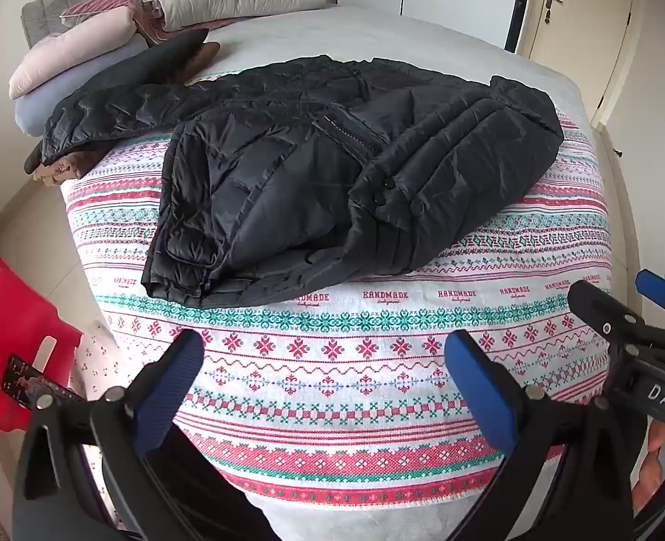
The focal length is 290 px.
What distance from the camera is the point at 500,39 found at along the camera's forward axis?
1323 mm

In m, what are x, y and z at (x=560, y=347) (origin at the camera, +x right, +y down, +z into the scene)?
(0.248, 0.087, 0.231)

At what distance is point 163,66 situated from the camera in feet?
1.504

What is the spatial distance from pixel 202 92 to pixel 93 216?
279 mm

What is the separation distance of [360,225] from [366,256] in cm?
2.3

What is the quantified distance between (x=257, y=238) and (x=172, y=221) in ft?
0.353

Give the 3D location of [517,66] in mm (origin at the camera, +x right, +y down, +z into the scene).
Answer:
(722, -767, 717)

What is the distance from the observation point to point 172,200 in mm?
269

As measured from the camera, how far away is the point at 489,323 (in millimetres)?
243

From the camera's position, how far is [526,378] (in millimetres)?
218

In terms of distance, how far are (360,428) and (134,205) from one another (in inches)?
14.74

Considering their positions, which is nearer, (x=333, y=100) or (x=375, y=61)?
(x=333, y=100)

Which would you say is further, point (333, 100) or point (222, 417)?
point (333, 100)

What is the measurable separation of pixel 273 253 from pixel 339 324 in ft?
0.266

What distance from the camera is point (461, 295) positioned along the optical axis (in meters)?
0.255

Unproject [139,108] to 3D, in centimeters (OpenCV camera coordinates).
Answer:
(-33.9, -28.1, 36.1)

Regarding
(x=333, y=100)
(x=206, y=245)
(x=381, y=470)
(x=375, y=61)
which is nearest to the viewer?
(x=381, y=470)

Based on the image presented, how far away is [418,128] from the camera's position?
23.6 centimetres

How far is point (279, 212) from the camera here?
0.237 meters

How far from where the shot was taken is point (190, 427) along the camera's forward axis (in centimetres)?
19.6

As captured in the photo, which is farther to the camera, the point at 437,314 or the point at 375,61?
the point at 375,61

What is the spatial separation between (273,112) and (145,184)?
0.208 metres

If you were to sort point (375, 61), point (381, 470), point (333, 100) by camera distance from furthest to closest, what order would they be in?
point (375, 61), point (333, 100), point (381, 470)
